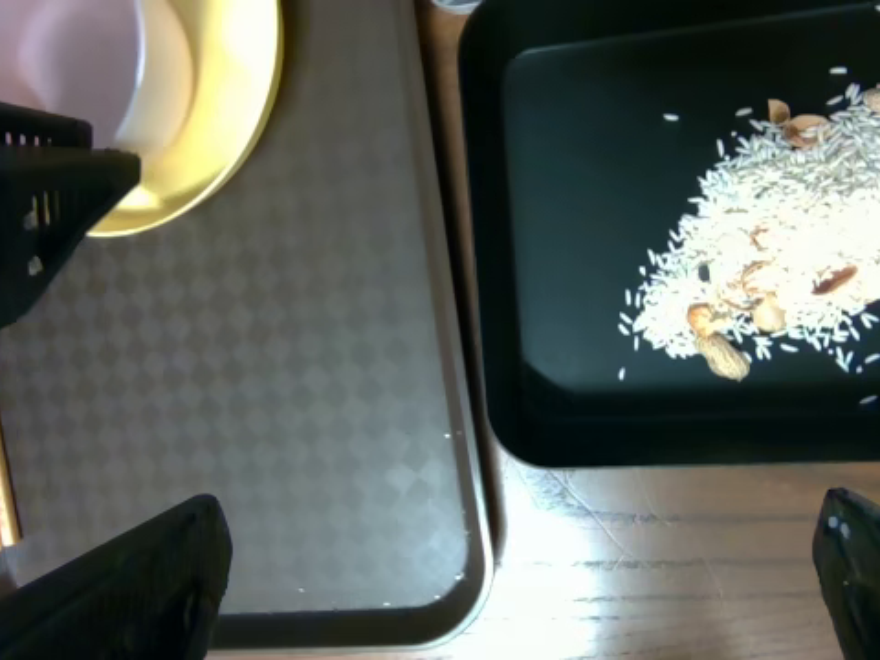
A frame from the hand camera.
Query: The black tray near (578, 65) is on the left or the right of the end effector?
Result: right
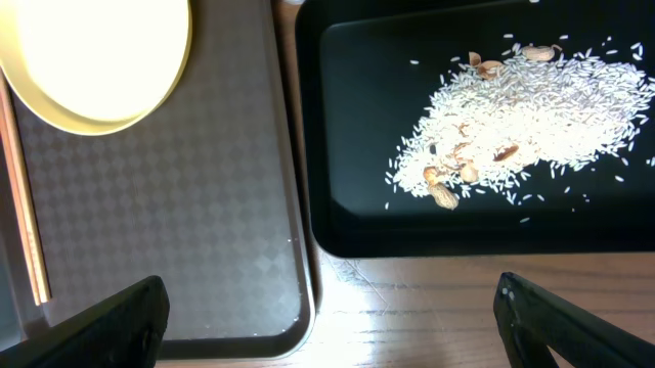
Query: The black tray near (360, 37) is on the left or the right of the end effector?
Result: right
